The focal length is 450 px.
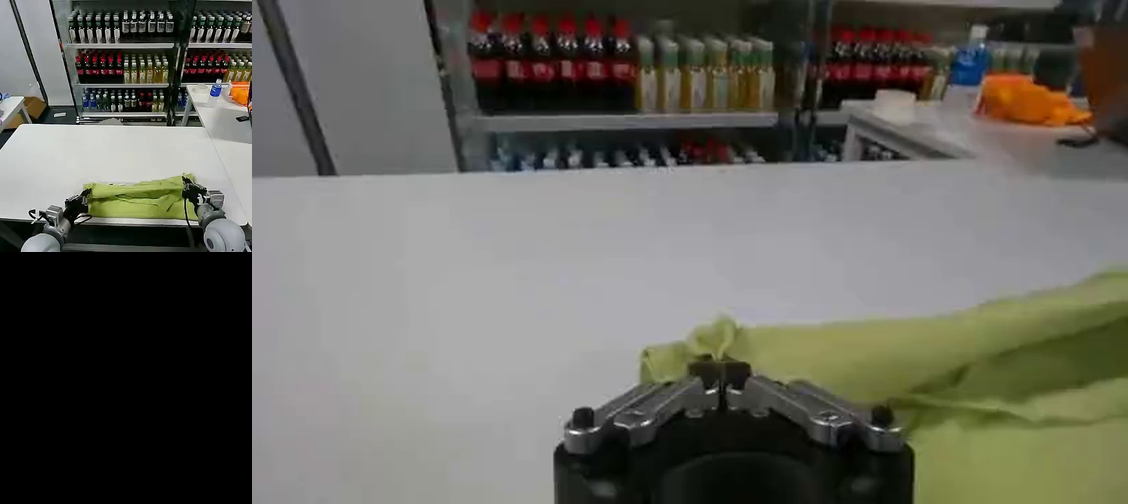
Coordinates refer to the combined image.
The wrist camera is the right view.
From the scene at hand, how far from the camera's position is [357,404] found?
26.0 cm

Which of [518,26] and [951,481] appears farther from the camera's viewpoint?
[518,26]

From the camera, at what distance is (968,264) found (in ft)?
1.43

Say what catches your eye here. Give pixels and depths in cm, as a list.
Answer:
- shirt (991, 371): 28.6 cm

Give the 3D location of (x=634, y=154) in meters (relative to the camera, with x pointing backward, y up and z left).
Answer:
(-1.479, 0.339, 0.187)

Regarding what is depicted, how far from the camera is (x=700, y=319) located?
346mm

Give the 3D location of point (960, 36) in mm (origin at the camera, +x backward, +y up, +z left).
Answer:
(-1794, 887, -1076)

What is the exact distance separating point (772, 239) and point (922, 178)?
0.34 metres

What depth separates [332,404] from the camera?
0.26 meters

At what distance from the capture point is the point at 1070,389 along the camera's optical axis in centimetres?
28.3

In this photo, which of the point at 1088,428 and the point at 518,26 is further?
the point at 518,26

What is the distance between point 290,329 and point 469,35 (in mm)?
1117

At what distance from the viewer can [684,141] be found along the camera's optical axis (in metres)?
1.51

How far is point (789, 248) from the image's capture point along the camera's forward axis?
0.45 m

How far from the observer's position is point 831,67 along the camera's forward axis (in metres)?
1.41

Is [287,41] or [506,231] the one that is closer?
[506,231]

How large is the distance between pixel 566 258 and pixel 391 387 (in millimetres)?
181

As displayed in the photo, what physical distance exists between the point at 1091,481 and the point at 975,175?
57.9 cm
